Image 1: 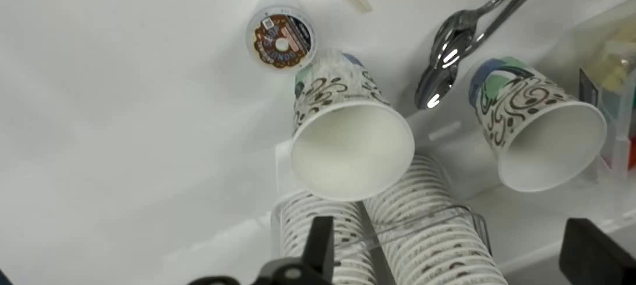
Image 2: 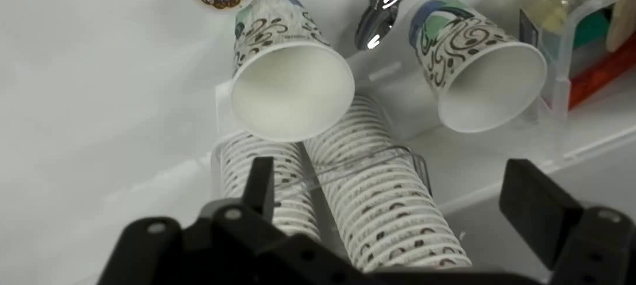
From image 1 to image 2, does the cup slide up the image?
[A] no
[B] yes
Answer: [B] yes
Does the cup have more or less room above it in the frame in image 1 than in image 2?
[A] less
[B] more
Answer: [B] more
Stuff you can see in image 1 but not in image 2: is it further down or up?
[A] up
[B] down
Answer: [A] up
